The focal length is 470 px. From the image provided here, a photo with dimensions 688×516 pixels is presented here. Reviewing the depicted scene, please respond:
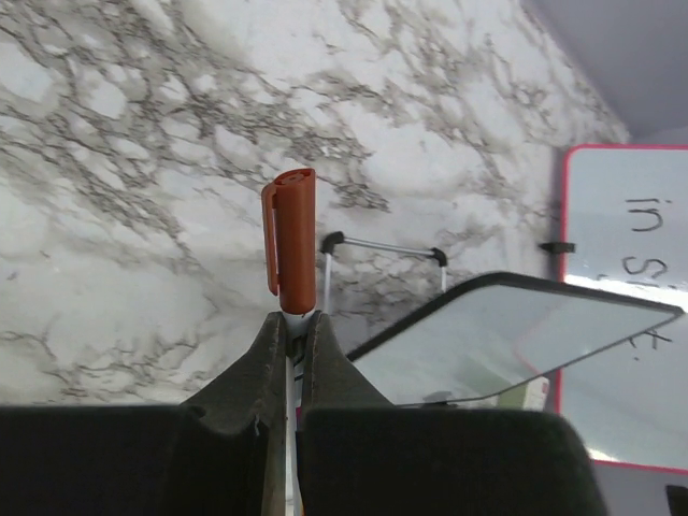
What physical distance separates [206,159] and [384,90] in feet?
0.635

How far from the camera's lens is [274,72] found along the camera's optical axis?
35.4 centimetres

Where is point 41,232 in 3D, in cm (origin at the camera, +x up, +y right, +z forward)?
(1.4, -17.2, 25.5)

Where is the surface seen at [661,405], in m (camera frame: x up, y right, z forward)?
(-0.188, 0.403, 0.601)

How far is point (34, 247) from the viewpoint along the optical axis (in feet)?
0.830

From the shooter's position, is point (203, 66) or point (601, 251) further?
point (601, 251)

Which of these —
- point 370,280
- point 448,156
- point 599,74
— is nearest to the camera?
point 370,280

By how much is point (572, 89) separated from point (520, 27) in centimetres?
15.5

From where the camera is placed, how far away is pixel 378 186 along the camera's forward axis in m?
0.433

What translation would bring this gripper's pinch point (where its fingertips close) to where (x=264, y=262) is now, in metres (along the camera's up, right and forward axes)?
(0.017, -0.047, 0.205)

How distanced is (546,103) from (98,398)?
24.71 inches

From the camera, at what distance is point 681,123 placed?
802 millimetres

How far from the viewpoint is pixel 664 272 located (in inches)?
24.13

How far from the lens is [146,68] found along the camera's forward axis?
0.290 metres

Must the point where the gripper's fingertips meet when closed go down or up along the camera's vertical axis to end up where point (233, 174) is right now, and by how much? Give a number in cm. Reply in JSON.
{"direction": "up", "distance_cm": 8.1}

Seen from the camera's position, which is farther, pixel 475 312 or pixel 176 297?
pixel 176 297

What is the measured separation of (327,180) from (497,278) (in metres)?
0.211

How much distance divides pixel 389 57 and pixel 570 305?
0.281 metres

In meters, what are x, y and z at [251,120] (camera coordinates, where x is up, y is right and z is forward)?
(0.101, -0.069, 0.342)

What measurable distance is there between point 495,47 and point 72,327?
1.721 feet

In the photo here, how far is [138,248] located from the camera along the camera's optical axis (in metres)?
0.291

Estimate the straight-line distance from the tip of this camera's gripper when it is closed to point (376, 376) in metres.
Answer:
0.165

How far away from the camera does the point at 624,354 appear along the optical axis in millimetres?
611

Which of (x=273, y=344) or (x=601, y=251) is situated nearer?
(x=273, y=344)

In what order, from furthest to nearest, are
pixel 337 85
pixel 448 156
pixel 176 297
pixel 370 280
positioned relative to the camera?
1. pixel 448 156
2. pixel 370 280
3. pixel 337 85
4. pixel 176 297

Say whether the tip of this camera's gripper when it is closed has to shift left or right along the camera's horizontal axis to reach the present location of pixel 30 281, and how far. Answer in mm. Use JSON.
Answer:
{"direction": "left", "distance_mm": 163}

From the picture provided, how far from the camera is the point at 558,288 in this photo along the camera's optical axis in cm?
24.9
